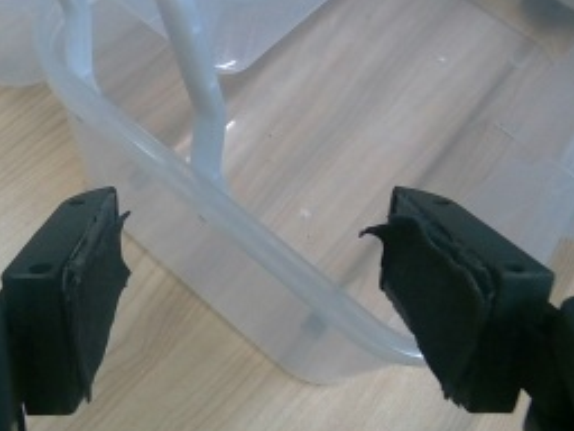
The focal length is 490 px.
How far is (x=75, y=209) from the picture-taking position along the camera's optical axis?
92mm

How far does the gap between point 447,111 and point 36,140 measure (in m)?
0.25

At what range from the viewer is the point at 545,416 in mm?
76

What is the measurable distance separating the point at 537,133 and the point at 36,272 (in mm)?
341

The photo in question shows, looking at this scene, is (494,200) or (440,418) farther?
(440,418)

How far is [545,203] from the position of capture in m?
0.19

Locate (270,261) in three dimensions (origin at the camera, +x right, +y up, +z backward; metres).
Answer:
(-0.005, -0.014, -0.145)

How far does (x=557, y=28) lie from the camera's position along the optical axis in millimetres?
395

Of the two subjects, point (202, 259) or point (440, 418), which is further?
point (440, 418)

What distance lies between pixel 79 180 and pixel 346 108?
6.55 inches

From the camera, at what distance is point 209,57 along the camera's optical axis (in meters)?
0.13

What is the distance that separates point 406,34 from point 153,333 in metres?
0.27

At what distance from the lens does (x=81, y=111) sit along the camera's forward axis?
0.16 metres

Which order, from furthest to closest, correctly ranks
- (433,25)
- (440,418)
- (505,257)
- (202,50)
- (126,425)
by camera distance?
(433,25) → (440,418) → (126,425) → (202,50) → (505,257)

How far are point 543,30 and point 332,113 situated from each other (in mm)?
194

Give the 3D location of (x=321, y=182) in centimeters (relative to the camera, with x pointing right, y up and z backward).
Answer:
(1.9, 1.8, -28.3)

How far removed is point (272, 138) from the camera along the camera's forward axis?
288mm

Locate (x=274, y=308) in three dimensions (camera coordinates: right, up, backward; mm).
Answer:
(-6, -39, -205)

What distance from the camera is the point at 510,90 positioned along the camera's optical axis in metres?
0.35

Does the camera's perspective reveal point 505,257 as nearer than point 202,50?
Yes

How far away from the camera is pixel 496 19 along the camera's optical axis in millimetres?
384

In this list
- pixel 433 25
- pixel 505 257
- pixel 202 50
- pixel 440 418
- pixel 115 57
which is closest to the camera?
pixel 505 257
